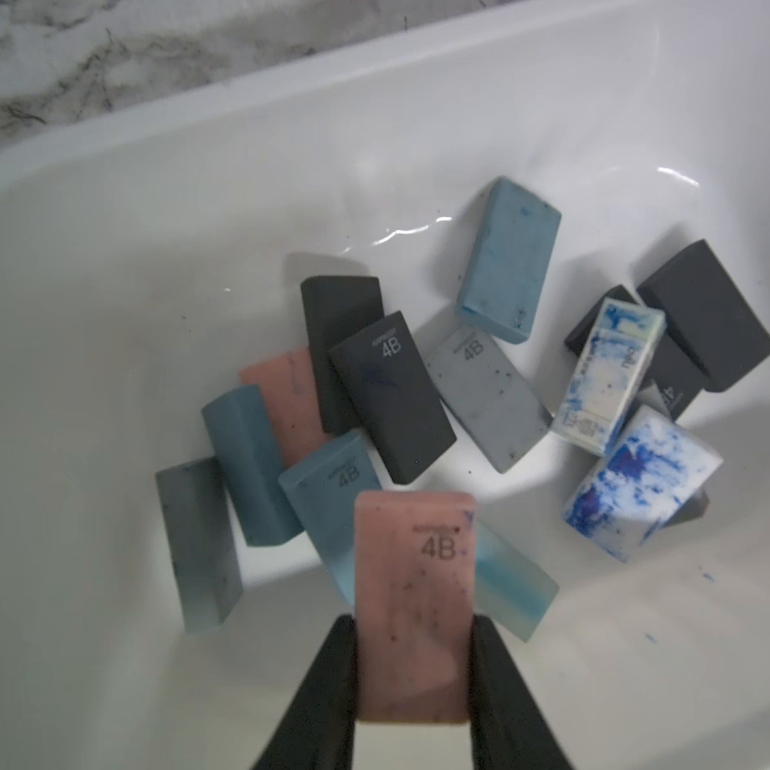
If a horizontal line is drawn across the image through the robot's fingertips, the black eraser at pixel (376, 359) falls above it.
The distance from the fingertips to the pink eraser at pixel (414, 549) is 25 mm.
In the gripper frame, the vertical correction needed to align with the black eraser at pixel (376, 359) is 40 mm up.
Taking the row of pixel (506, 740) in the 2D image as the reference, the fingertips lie above it.
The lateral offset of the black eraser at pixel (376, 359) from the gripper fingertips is 8 mm left.
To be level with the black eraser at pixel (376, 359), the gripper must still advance 52 mm.
